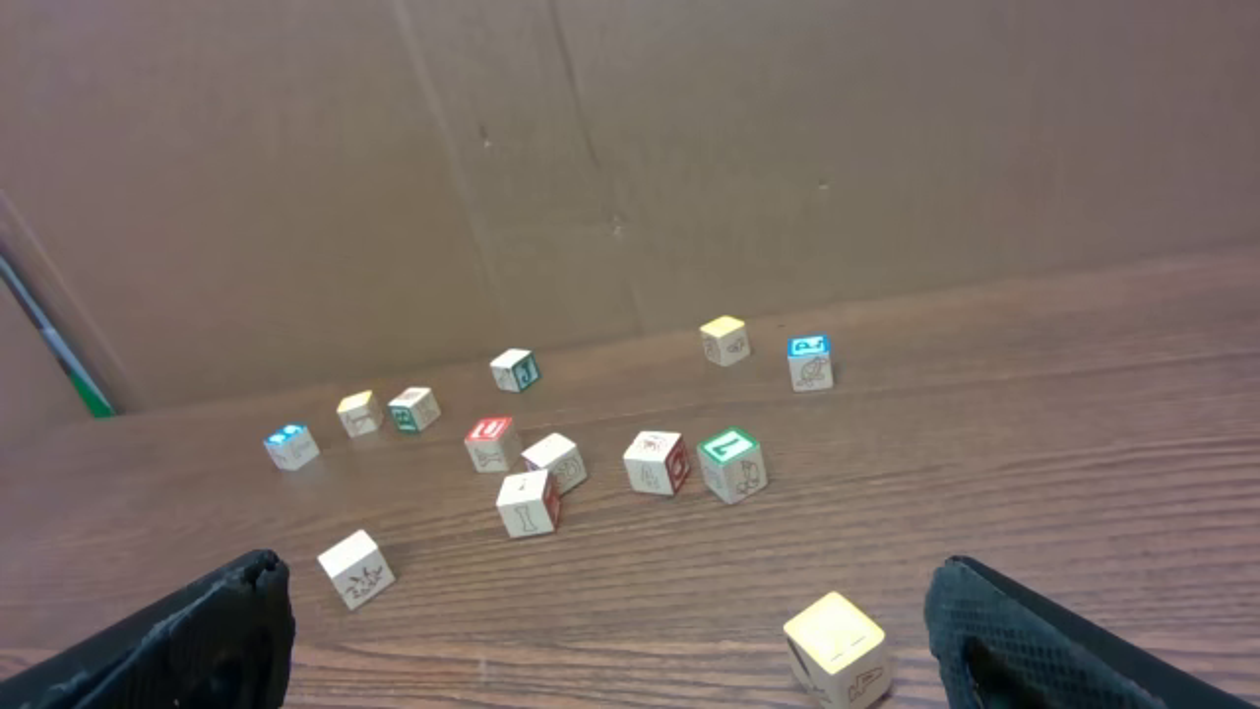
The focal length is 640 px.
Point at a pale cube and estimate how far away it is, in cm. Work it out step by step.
Position in the image: (351, 562)
Opposite edges: (341, 543), (374, 595)
Size in the image = √((374 − 341)² + (595 − 543)²) = 62 px
Real size ≈ 3.8 cm
Depth = focal length × real size ÷ size in the image = 640 × 3.8 ÷ 62 = 39.2 cm
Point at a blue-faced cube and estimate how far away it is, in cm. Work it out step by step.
Position in the image: (808, 347)
Opposite edges: (807, 338), (812, 390)
Size in the image = √((812 − 807)² + (390 − 338)²) = 52 px
Real size ≈ 4.0 cm
Depth = focal length × real size ÷ size in the image = 640 × 4.0 ÷ 52 = 49.2 cm
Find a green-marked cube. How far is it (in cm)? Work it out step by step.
Position in the image: (733, 463)
Opposite edges: (719, 436), (748, 494)
Size in the image = √((748 − 719)² + (494 − 436)²) = 65 px
Real size ≈ 3.9 cm
Depth = focal length × real size ÷ size in the image = 640 × 3.9 ÷ 65 = 38.4 cm
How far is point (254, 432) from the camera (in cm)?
70.1
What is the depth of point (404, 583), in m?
0.405
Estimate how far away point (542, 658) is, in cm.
32.4
